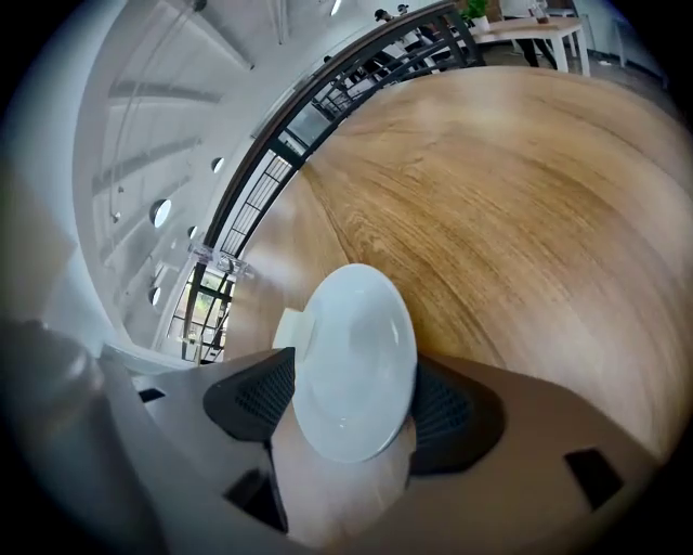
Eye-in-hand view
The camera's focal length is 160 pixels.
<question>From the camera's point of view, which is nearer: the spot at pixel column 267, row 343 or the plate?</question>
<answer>the plate</answer>
